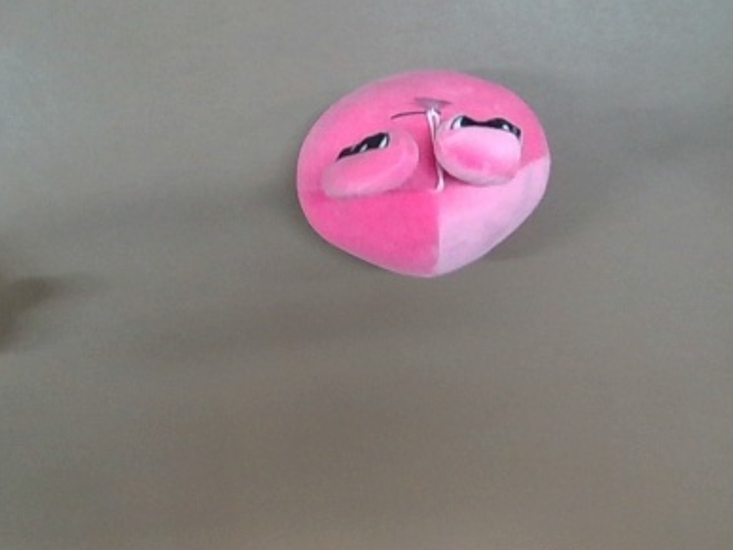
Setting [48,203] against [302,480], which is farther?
[302,480]

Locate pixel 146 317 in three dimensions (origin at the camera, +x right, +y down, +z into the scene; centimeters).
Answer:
(-20.8, 4.1, 69.6)

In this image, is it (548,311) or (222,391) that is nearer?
(548,311)

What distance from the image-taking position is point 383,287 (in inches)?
25.99

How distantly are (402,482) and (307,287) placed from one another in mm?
215

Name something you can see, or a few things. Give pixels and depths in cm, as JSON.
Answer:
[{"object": "pink toy", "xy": [423, 171], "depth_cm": 46.5}]

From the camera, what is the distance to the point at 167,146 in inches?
25.59

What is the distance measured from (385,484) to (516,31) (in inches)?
16.95

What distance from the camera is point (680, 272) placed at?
62.4 centimetres

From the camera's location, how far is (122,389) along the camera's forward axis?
72.1 centimetres

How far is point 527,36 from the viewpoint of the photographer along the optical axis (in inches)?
23.20

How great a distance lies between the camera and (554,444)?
0.680 meters

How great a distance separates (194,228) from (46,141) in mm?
152

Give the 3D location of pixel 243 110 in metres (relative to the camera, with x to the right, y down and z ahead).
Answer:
(-0.105, -0.140, 0.633)

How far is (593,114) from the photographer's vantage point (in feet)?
1.964

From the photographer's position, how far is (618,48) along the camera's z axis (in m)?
0.583

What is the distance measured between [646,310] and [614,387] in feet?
0.255

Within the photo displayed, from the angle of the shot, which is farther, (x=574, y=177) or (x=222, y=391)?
(x=222, y=391)
